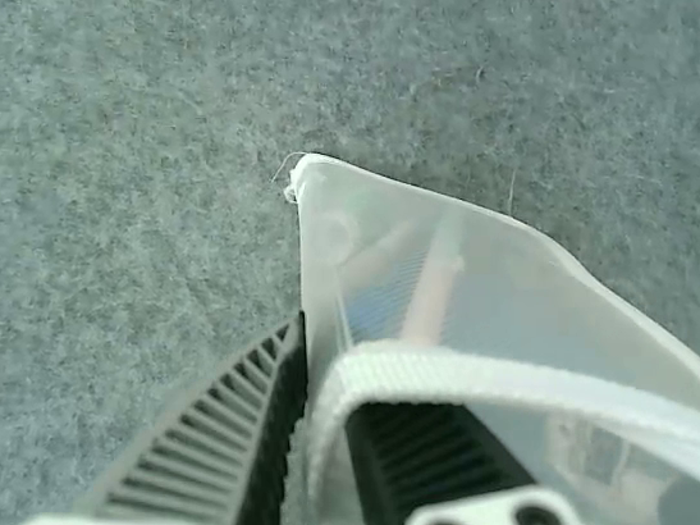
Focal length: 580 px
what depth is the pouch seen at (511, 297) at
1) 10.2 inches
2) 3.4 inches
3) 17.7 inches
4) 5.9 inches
1
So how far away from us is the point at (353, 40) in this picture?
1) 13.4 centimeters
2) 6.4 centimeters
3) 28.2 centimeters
3
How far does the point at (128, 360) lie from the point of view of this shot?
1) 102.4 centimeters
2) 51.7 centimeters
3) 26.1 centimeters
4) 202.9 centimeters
3
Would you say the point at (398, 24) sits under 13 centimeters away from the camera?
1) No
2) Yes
1
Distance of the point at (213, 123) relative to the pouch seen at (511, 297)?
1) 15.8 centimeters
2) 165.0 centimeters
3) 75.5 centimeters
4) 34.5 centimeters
1
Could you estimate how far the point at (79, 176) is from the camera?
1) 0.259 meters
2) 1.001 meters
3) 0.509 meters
1
